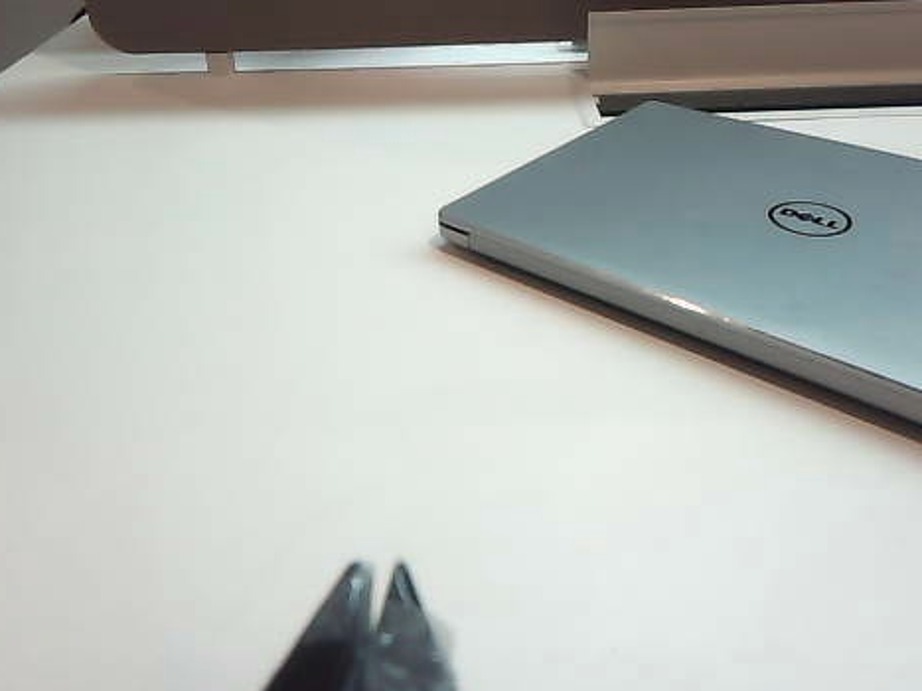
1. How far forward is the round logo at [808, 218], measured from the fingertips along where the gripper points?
roughly 35.2 cm
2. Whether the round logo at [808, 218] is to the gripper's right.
yes
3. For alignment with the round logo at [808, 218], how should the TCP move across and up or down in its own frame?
right 18.5 cm and down 13.8 cm
